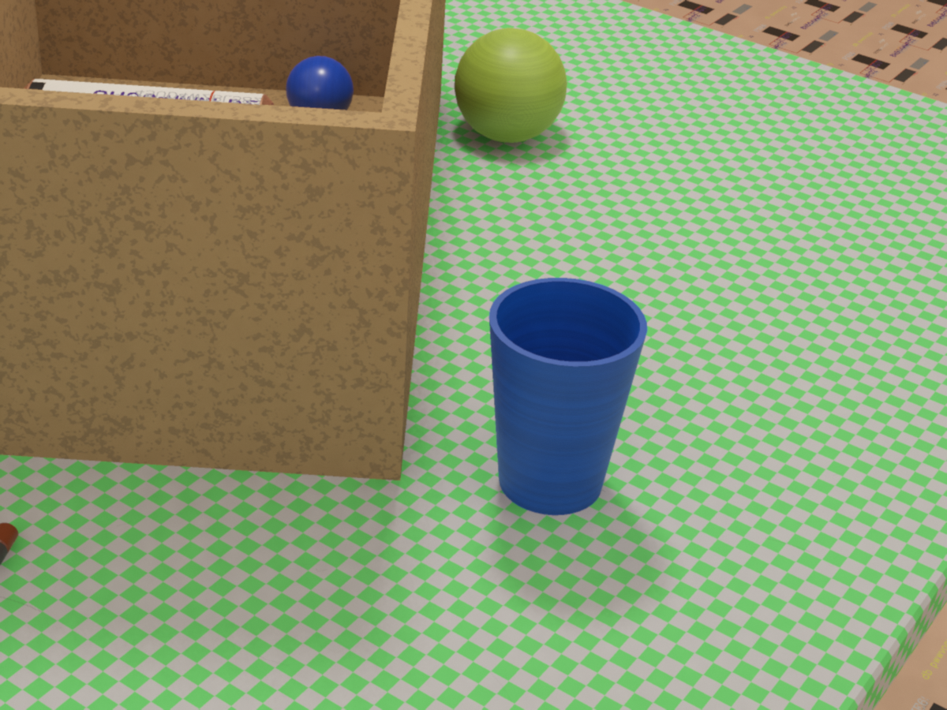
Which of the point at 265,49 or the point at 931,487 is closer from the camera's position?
the point at 931,487

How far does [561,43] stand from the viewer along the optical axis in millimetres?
1096

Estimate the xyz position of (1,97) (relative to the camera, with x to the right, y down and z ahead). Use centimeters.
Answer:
(-17.8, -9.7, 61.6)

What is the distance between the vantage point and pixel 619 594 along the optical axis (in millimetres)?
659

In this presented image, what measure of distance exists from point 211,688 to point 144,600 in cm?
5.5

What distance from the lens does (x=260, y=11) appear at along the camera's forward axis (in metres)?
0.978

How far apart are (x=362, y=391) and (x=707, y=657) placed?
178 mm

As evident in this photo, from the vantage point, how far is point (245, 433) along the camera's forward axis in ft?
2.289

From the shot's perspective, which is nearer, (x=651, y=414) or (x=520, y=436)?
(x=520, y=436)

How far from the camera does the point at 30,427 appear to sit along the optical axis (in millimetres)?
700

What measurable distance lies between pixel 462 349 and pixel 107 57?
34.9 centimetres

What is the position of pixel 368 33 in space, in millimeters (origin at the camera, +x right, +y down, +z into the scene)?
(-63, -194, 984)

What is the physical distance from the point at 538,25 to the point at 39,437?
0.544m

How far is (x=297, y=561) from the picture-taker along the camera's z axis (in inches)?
26.15

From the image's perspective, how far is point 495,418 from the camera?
0.689 metres

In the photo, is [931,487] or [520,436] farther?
[931,487]

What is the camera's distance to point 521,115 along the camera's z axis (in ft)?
3.075
